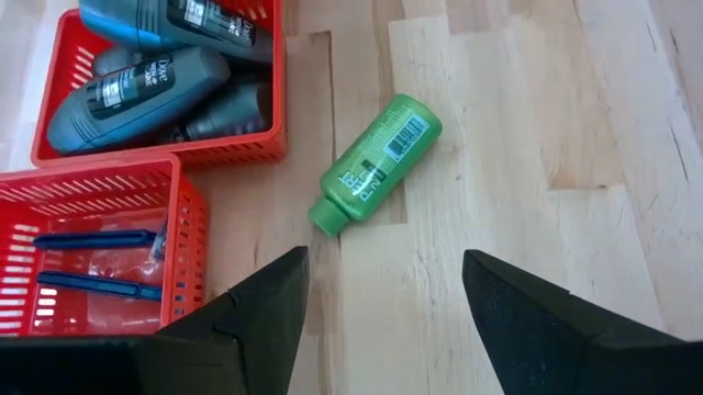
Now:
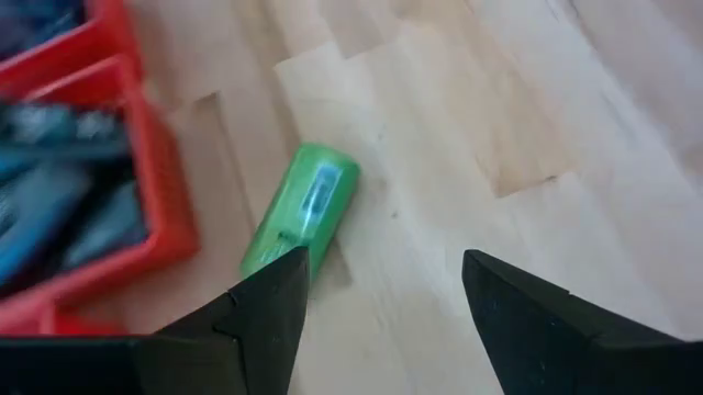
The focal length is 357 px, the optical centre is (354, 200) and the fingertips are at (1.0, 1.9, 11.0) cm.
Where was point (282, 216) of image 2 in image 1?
[371, 146]
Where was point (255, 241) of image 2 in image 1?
[341, 159]
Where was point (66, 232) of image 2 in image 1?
[198, 108]
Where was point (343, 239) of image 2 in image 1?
[409, 182]
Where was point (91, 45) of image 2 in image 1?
out of view
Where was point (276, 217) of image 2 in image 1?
[365, 145]
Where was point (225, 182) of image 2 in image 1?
[321, 107]
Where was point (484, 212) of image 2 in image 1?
[534, 198]
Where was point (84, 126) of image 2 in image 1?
[229, 27]
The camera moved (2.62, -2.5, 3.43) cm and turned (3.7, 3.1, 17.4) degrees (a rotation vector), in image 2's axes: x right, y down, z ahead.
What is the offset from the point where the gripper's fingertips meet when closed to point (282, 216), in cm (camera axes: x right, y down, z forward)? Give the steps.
In image 1: (371, 146)
Lens distortion: small
With the camera's turn undone = (371, 146) rotated by (-3.7, -3.1, -17.4) degrees = (339, 169)
Shift in x = 339 - 282 = 57 px
Pixels from centre = 339 - 354 = -15 px
Depth = (focal length * move right - pixels from centre * move ahead) / shift = (357 * 2.62 - (-15) * 3.43) / 57 = (935.34 - (-51.45)) / 57 = 986.79 / 57 = 17.3 cm
Right of the camera = (x - centre x) * depth / focal length = (282 - 354) * 17.3 / 357 = -3.5 cm
Down from the camera = (y - centre y) * depth / focal length = (216 - 200) * 17.3 / 357 = 0.8 cm
From the fingertips = (right, down, depth) - fingertips = (-3.5, 0.8, 17.3) - (1.0, 1.9, 11.0) = (-4.5, -1.1, 6.3) cm
Between the fingers? no
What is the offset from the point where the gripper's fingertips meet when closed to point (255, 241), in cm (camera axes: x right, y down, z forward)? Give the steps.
In image 1: (341, 159)
Lens distortion: small
With the camera's turn undone = (341, 159) rotated by (-3.7, -3.1, -17.4) degrees = (314, 190)
Shift in x = 314 - 255 = 59 px
Pixels from centre = 314 - 354 = -40 px
Depth = (focal length * move right - pixels from centre * move ahead) / shift = (357 * 2.62 - (-40) * 3.43) / 59 = (935.34 - (-137.2)) / 59 = 1072.54 / 59 = 18.2 cm
Right of the camera = (x - centre x) * depth / focal length = (255 - 354) * 18.2 / 357 = -5.0 cm
Down from the camera = (y - centre y) * depth / focal length = (241 - 200) * 18.2 / 357 = 2.1 cm
From the fingertips = (right, down, depth) - fingertips = (-5.0, 2.1, 18.2) - (1.0, 1.9, 11.0) = (-6.0, 0.2, 7.2) cm
Between the fingers? no
